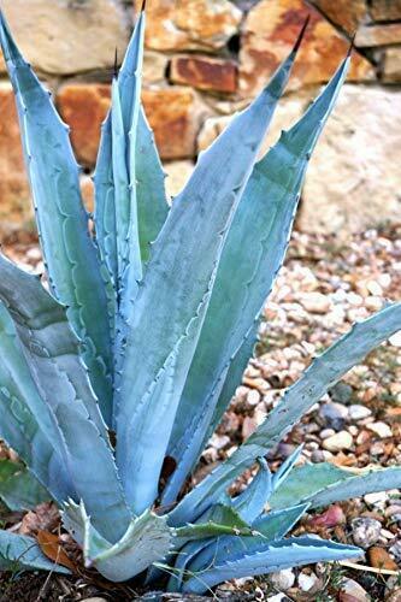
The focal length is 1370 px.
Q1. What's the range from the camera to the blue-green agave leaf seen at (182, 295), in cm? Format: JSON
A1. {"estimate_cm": 165.7}

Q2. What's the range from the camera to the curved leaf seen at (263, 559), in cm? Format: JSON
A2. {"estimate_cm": 174.4}

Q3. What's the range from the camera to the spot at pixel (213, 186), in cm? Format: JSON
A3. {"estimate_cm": 155.6}

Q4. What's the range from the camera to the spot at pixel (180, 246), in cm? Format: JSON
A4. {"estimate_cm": 161.7}

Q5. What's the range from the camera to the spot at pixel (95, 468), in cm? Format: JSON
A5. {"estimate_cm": 173.9}

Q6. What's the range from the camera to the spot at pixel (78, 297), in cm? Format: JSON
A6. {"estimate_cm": 191.9}

